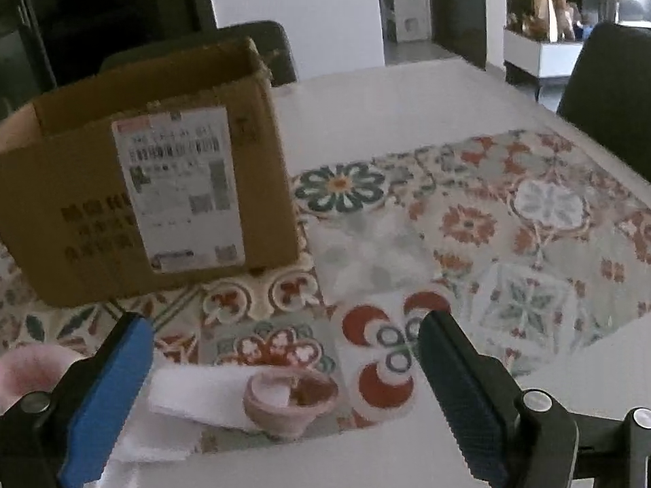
I'm about to grab the box label at (174, 155). How wide is it?
A: 7.4 centimetres
B: 14.8 centimetres
A
Say which is nearer to the lens: the tile-patterned runner at (514, 232) or the cardboard box at (140, 177).
A: the cardboard box
B: the tile-patterned runner
A
